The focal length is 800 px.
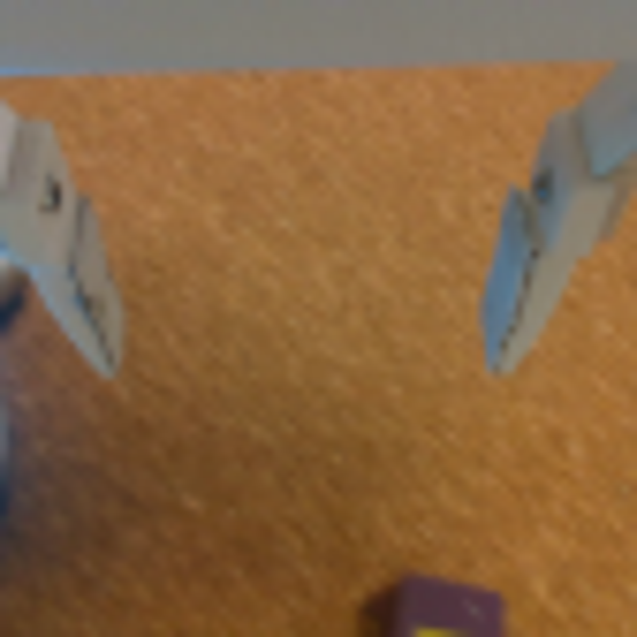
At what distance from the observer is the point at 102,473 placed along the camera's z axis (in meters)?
0.270

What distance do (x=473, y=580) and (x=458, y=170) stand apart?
19.4 centimetres

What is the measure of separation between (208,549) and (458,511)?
9.5 cm

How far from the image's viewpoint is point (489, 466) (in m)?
0.315

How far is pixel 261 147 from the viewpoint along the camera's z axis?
0.357 meters

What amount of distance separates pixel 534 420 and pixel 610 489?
4.0 cm

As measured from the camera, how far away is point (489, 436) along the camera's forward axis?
1.055ft

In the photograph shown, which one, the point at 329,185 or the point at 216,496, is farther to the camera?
the point at 329,185

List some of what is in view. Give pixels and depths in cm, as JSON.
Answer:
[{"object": "purple block", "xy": [436, 610], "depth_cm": 24.4}]

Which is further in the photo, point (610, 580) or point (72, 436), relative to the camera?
point (610, 580)

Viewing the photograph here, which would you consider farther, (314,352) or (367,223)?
(367,223)

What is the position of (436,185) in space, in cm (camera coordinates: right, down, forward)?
(5.2, -6.4, 37.8)

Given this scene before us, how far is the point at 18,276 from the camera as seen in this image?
28.9 centimetres

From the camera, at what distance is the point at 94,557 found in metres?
0.256

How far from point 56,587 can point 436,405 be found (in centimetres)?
15.4

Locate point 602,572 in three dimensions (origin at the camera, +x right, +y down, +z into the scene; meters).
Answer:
(0.105, 0.096, 0.306)

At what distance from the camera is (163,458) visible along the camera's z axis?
278mm

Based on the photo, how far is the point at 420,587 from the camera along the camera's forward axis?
24.6cm
